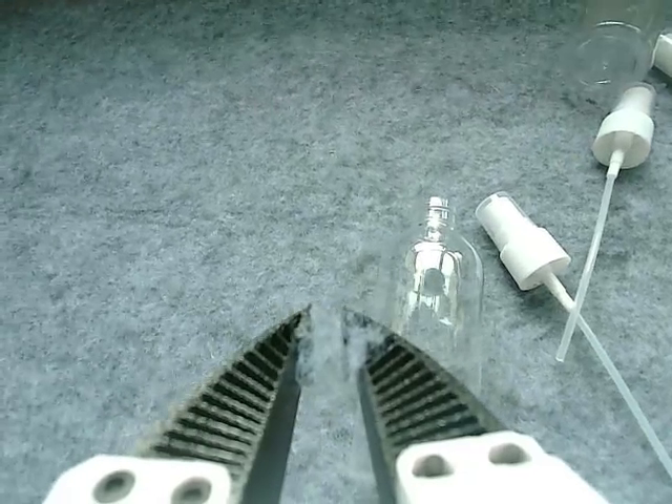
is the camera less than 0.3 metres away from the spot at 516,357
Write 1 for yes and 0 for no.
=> 1
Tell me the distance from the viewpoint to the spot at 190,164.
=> Somewhere near 25.8 centimetres.
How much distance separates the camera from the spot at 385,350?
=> Roughly 11.5 centimetres.
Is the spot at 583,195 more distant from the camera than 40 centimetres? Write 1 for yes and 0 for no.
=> 0
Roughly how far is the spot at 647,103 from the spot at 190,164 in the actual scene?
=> Roughly 22.8 centimetres.
